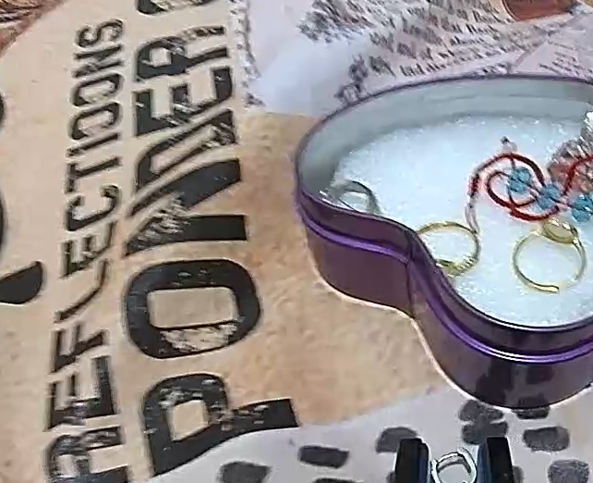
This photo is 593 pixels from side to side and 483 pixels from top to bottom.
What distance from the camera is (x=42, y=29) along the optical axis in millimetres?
248

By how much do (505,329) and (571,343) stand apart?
0.015 metres

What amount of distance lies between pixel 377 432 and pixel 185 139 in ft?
0.398

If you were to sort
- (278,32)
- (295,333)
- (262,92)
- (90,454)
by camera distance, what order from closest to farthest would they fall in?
(90,454) → (295,333) → (262,92) → (278,32)

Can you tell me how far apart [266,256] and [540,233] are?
3.16 inches

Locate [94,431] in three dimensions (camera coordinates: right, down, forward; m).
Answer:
(-0.054, 0.045, 0.134)

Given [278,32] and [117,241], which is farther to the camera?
[278,32]

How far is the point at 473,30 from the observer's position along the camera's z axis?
25.6cm

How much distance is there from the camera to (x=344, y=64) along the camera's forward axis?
0.211 m

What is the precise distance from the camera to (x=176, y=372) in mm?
148

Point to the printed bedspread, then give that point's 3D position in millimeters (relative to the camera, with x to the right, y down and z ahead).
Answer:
(87,181), at (-78, -23, 199)

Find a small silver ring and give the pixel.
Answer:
(453, 473)

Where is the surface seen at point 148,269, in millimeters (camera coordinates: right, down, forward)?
(-43, 7, 159)

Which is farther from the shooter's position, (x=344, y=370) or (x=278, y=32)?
(x=278, y=32)

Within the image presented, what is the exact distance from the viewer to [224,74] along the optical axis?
22.0 cm

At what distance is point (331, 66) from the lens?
0.208 metres

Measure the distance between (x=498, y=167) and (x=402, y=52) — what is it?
3.86 inches

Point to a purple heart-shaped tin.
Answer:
(549,357)

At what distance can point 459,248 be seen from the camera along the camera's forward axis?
139 millimetres

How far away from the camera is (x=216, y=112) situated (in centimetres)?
20.2
